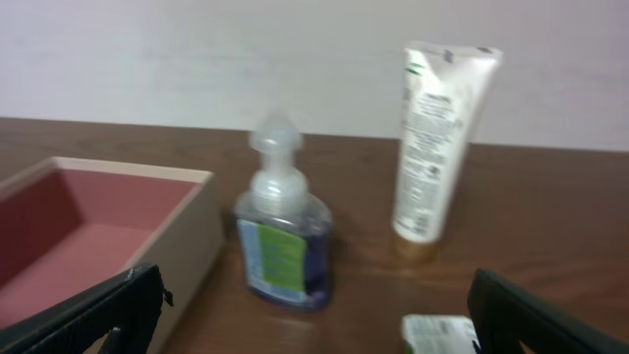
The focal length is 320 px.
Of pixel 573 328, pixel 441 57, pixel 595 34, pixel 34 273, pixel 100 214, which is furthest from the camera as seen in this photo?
pixel 595 34

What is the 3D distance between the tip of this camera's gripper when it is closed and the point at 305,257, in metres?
0.152

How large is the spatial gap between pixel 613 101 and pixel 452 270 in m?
0.456

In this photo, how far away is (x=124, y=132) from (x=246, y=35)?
0.320 m

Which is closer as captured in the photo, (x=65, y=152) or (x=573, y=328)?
(x=573, y=328)

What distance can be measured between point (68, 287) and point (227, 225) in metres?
0.164

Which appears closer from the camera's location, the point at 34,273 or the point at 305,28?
the point at 34,273

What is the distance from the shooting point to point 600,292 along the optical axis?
0.982ft

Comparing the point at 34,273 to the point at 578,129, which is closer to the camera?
the point at 34,273

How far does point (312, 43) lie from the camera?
21.34 inches

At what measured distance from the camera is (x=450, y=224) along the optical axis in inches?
15.23

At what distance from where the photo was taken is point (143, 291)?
8.7cm

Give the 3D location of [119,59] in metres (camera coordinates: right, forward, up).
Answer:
(-0.371, 0.610, 0.224)

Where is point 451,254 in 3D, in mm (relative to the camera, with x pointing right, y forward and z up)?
(152, 344, -85)

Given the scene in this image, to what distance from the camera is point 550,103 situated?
53.4cm

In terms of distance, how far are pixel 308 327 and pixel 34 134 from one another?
694 mm

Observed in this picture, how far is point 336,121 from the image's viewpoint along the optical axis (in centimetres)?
60.8

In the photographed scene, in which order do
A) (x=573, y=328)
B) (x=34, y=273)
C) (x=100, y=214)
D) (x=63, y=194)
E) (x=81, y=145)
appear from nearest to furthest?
(x=573, y=328), (x=34, y=273), (x=63, y=194), (x=100, y=214), (x=81, y=145)

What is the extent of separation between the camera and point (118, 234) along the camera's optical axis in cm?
37.3

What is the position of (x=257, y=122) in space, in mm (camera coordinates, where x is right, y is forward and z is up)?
(-108, 634, 106)

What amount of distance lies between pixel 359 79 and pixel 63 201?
18.19 inches

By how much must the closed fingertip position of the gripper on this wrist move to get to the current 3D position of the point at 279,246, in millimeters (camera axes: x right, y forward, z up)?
(-24, 147, -19)

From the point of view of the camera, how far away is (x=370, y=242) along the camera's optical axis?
361 millimetres

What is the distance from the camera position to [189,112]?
2.118 ft

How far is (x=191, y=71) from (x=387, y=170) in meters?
0.407

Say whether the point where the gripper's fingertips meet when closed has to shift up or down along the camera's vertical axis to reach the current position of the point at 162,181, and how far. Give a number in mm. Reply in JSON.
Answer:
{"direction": "up", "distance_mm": 29}

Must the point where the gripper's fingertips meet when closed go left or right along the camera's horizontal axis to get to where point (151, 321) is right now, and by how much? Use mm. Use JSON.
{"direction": "left", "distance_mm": 46}
